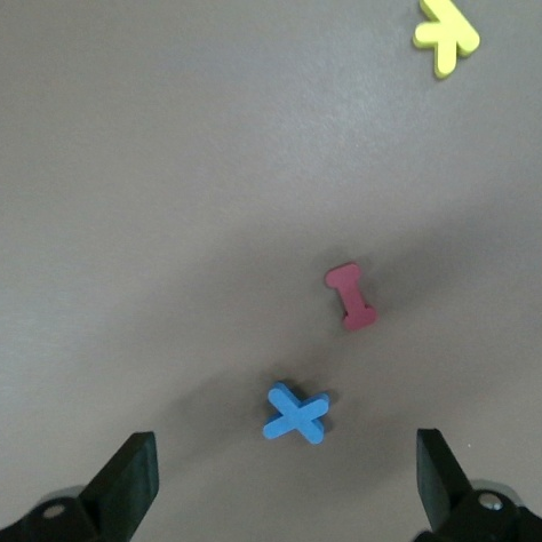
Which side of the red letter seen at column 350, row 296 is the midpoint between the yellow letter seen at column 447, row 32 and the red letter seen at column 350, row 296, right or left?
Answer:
right
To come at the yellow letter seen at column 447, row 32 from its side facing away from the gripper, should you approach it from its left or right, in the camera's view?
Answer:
right
